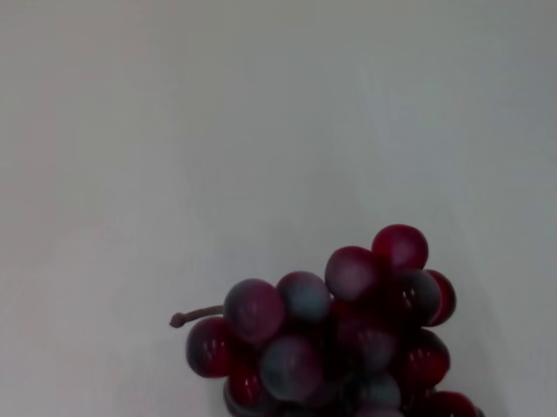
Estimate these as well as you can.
The surface at <207, 199> and the surface at <335, 221> are 62 millimeters apart.
The camera is separated from the surface at <230, 260> by 237 millimeters.
The surface at <316, 176> lies at a distance from the surface at <143, 259> of about 89 millimeters.
The surface at <335, 221> is at a depth of 242 millimeters.
Measured from the camera, the surface at <143, 259> is 241 millimeters away.
The surface at <230, 260> and the surface at <92, 52> are 152 millimeters apart.
Of the surface at <316, 176> and the surface at <92, 52>, the lower depth value goes to the surface at <316, 176>.
